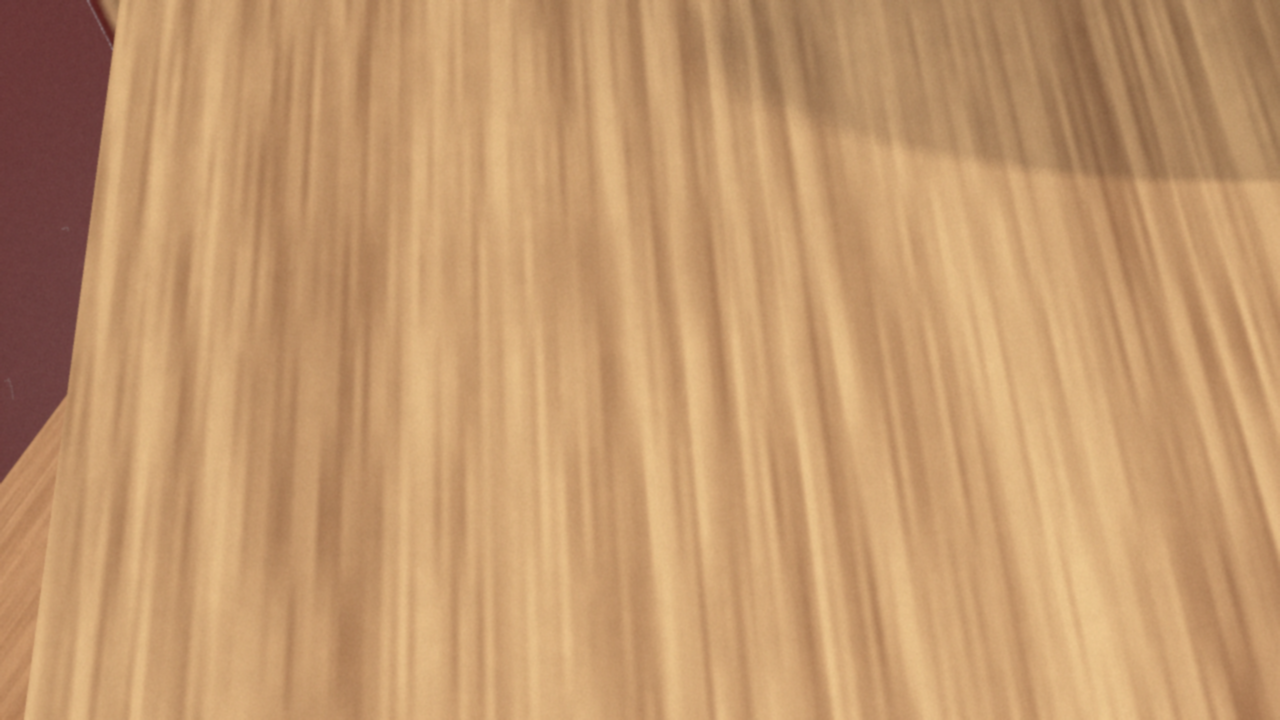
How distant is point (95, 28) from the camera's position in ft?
1.54

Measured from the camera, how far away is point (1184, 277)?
187 mm

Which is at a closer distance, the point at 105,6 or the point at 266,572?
the point at 266,572

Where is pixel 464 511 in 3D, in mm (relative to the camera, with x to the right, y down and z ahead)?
(-21, 18, 173)

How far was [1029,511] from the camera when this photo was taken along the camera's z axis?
17.2 cm

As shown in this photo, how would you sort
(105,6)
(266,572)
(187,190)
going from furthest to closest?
(105,6) > (187,190) > (266,572)

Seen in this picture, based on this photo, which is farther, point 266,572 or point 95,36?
point 95,36

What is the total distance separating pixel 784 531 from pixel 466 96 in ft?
0.25

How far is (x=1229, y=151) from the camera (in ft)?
0.64

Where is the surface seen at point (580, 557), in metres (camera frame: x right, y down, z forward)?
(-0.007, 0.023, 0.170)

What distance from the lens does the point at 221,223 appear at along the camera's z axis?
0.630 feet

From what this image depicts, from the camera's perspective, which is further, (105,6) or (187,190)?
(105,6)

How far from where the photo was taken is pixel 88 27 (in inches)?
18.49

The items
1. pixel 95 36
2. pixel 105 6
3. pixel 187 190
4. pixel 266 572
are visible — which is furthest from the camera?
pixel 95 36

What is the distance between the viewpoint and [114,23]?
34.4 centimetres

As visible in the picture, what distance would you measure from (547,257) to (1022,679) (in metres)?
0.08

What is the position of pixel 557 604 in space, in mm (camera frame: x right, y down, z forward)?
(-10, 29, 167)

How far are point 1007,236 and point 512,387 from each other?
68 mm

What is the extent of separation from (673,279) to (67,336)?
286 millimetres

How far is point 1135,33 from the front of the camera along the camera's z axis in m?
0.21

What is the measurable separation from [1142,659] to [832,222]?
0.07 m

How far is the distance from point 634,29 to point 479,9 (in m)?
0.02

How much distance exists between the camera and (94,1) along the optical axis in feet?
1.11
